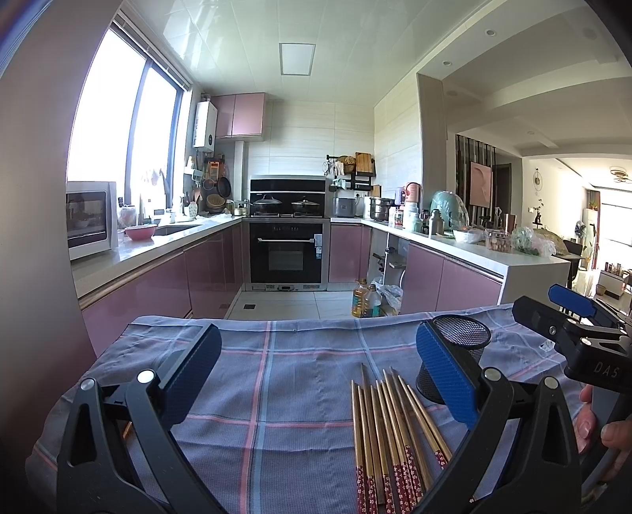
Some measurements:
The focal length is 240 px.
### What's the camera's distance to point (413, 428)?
0.21m

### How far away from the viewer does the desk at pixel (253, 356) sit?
0.35m

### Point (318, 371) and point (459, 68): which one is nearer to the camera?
point (318, 371)

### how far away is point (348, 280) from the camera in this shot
2.63m

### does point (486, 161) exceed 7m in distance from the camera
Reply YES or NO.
NO

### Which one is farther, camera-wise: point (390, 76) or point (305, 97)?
point (305, 97)

